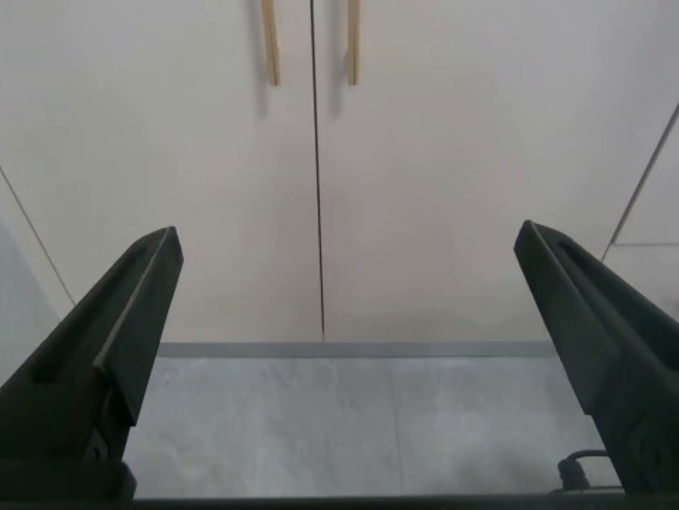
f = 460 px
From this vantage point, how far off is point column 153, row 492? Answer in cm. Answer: 65.5 cm
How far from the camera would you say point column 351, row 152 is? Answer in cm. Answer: 52.4 cm
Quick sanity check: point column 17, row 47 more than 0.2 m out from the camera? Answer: yes
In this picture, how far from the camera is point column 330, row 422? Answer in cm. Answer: 74.4 cm
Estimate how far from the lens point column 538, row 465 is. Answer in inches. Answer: 27.4 in
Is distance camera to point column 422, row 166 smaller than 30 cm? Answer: no
